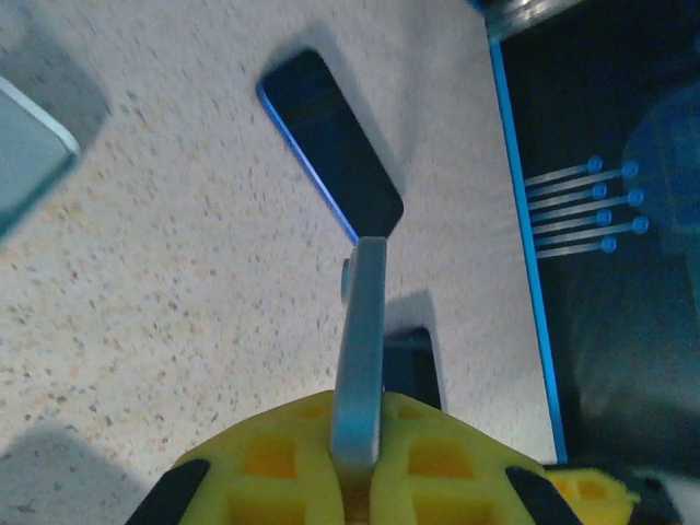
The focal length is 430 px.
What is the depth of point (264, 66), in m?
0.28
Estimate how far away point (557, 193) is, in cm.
61.6
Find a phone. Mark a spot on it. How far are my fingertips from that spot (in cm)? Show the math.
Where the fingertips would meet: at (355, 418), depth ≈ 9.3 cm
Phone: at (300, 93), depth ≈ 28.5 cm
Forward = object depth - fingertip depth = 28.5 - 9.3 = 19.2 cm
Right of the fingertips ≈ -3.5 cm
Down from the fingertips ≈ -14.7 cm
Distance = √(forward² + right² + down²) = √(19.2² + (-3.5)² + (-14.7)²) = 24.4 cm
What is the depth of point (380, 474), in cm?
6.1
